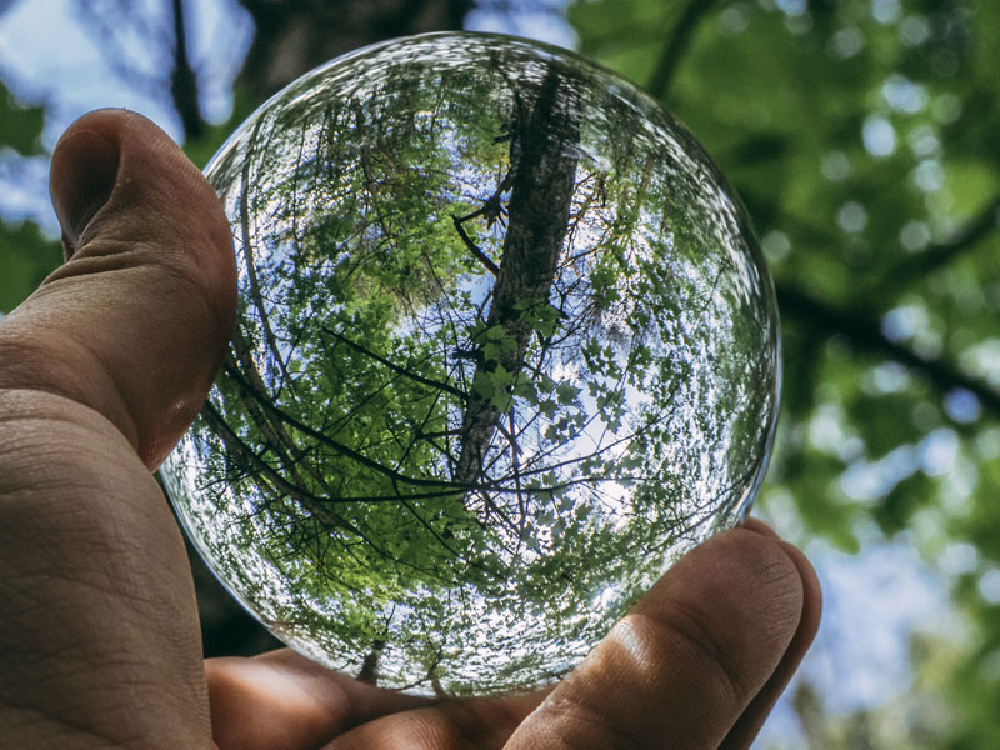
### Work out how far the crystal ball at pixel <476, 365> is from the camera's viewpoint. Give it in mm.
135 mm.

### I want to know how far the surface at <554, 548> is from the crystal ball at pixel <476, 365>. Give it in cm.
2.5 cm.

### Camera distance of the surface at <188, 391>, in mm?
154 mm.

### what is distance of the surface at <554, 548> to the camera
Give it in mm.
142 mm.

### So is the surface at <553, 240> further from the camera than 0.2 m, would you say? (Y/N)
N.

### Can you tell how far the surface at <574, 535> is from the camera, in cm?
14.2 cm.

